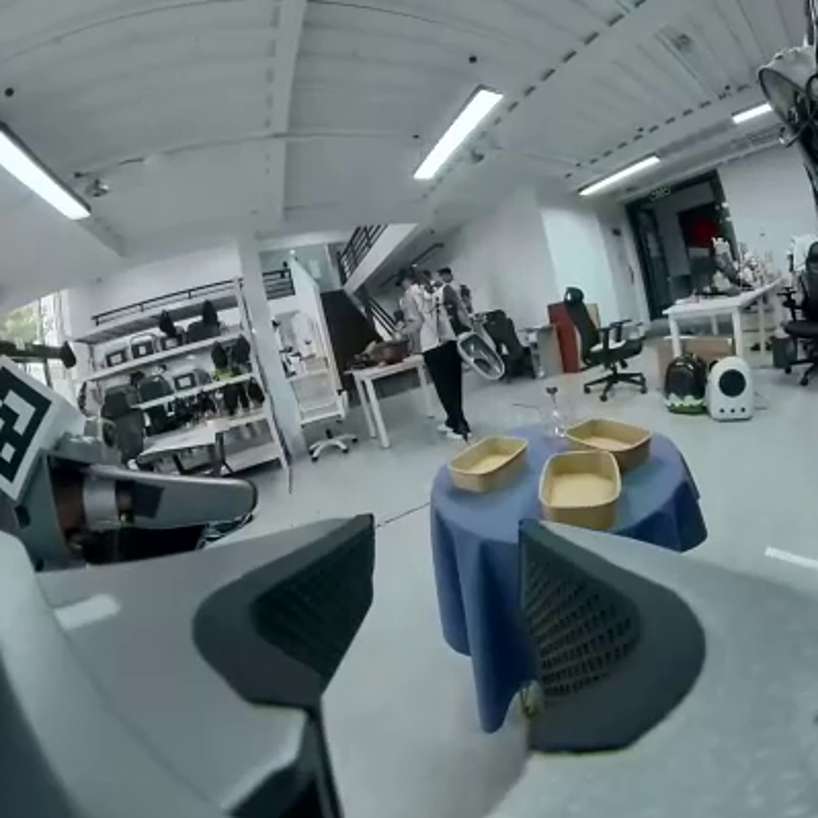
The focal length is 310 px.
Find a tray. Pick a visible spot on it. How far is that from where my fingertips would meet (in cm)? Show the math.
Where the fingertips would meet: at (424, 515), depth ≈ 10.7 cm
Tray: at (476, 460), depth ≈ 65.8 cm
Ahead = object depth - fingertip depth = 65.8 - 10.7 = 55.1 cm
Right of the fingertips ≈ 7.9 cm
Down from the fingertips ≈ 14.4 cm
Straight-line distance = √(ahead² + right² + down²) = √(55.1² + 7.9² + 14.4²) = 57.5 cm
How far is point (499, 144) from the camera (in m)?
2.632
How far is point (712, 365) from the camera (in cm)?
179.6
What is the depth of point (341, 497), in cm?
204.0
